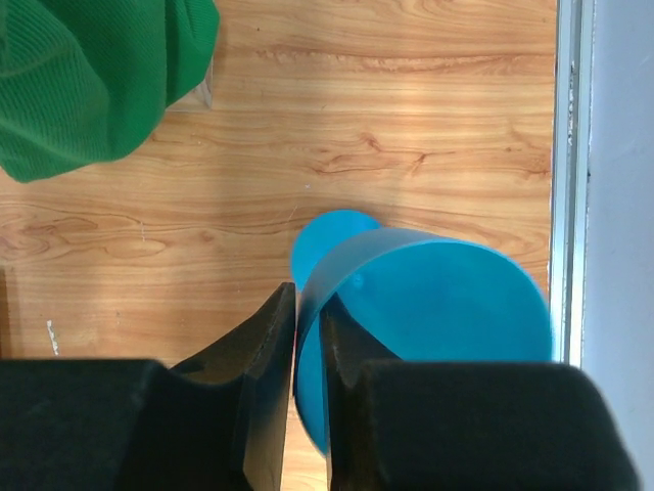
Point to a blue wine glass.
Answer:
(439, 297)

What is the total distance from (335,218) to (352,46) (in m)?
0.128

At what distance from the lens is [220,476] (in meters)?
0.058

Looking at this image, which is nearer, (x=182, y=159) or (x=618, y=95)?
(x=182, y=159)

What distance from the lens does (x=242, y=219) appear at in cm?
29.5

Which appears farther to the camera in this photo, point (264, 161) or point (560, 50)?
point (560, 50)

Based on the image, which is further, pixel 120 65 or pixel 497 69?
pixel 497 69

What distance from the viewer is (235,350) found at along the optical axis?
0.085 metres

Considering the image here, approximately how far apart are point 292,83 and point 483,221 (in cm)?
17.7

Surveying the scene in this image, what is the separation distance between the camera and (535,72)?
0.300 metres

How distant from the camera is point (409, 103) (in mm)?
297

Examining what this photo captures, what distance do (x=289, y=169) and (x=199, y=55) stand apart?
0.324ft

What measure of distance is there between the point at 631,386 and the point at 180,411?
1.250ft

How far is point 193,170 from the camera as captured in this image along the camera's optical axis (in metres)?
0.292

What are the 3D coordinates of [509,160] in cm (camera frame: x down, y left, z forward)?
(-6.3, -14.1, 30.1)

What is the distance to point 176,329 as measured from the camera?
0.296 m

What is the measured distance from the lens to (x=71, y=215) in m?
0.289

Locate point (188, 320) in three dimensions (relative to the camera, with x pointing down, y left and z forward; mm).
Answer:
(58, 101, 296)
